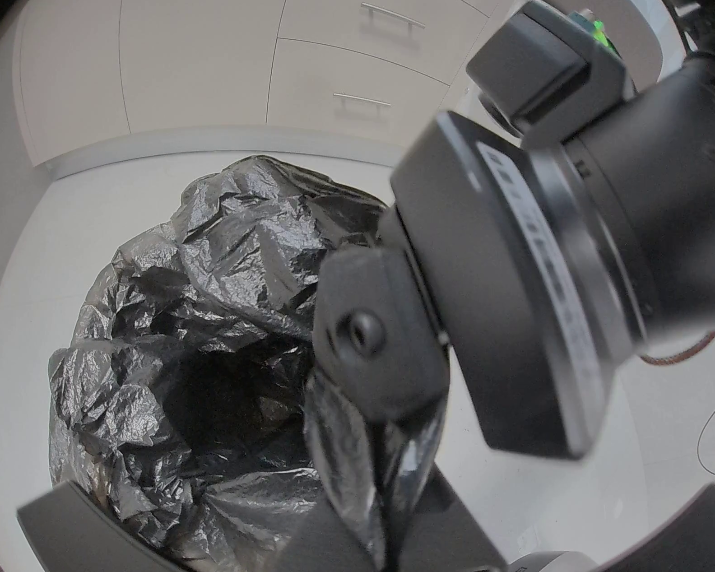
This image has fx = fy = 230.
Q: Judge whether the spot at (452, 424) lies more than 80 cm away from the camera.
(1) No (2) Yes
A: (1) No
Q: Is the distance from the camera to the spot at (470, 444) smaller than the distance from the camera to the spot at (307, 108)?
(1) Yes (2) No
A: (1) Yes
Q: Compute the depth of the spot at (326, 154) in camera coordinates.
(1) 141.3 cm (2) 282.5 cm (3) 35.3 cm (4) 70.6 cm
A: (4) 70.6 cm
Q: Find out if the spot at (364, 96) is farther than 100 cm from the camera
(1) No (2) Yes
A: (1) No
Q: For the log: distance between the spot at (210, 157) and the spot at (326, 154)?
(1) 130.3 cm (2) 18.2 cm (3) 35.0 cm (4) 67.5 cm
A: (3) 35.0 cm
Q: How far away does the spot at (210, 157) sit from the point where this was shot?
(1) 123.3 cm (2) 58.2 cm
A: (2) 58.2 cm
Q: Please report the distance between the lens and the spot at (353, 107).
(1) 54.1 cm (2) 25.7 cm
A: (1) 54.1 cm
